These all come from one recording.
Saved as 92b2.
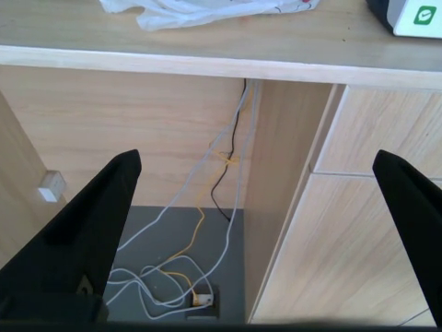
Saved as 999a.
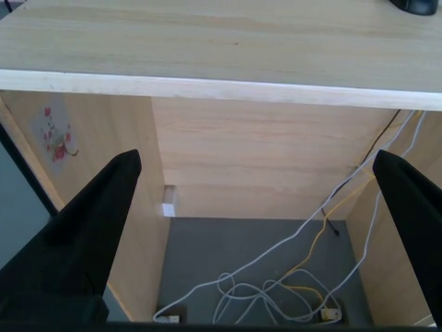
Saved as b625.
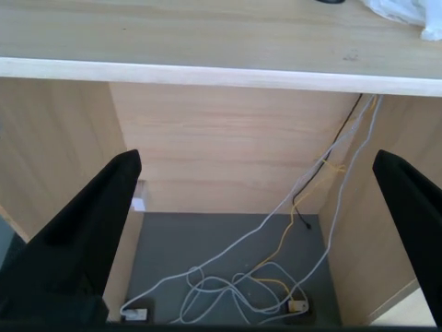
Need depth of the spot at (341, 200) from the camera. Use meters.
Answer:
1.025 m
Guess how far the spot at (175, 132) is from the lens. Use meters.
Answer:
0.947 m
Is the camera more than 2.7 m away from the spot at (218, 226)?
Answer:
nope
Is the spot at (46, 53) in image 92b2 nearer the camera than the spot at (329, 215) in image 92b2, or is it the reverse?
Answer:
the spot at (46, 53) in image 92b2
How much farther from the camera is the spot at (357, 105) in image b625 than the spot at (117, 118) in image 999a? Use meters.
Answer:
0.262 m
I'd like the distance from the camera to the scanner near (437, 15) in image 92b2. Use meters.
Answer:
0.283 m
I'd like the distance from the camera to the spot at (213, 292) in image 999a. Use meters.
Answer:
1.045 m
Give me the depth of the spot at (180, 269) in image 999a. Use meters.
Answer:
1.091 m
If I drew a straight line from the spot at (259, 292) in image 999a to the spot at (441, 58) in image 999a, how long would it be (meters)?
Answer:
0.942 m
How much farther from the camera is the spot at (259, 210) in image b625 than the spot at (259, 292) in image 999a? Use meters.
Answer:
0.200 m
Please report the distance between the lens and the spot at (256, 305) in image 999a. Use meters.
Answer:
1.022 m
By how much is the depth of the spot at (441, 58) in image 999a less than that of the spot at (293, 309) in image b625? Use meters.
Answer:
0.728 m
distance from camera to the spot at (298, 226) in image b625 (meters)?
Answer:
1.202 m
